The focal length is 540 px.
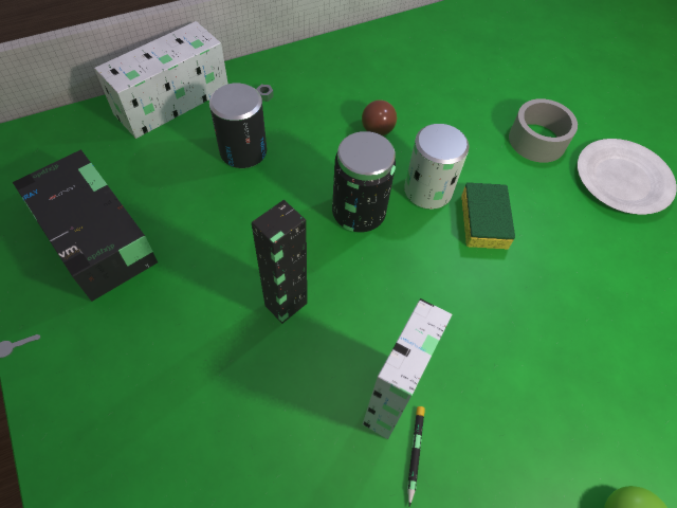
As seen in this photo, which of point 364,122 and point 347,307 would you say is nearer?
point 347,307

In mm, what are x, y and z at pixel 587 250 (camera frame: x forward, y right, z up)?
(785, 363, 5)

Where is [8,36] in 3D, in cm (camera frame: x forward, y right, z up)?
(239.2, -146.3, 96.5)

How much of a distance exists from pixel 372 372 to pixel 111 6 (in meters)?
2.527

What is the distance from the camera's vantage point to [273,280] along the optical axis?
2.017ft

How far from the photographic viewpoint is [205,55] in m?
0.842

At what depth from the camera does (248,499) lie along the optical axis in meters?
0.594

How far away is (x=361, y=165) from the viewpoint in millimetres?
678

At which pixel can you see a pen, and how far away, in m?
(415, 453), 0.617 m

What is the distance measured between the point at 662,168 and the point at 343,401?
2.075 feet

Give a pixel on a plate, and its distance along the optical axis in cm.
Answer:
(626, 176), 85.7 cm

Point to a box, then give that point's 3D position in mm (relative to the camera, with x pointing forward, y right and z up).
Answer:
[404, 367], at (497, 61, -105)

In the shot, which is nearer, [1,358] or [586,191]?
[1,358]

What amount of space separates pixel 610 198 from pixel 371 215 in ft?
1.246

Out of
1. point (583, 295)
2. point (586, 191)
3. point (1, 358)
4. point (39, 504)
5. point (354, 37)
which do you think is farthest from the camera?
point (354, 37)

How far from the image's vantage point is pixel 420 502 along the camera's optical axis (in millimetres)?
600

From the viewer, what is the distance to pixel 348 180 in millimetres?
689

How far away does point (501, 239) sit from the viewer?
0.759 meters

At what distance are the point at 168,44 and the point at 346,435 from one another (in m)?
0.637

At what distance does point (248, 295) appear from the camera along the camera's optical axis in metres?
0.723
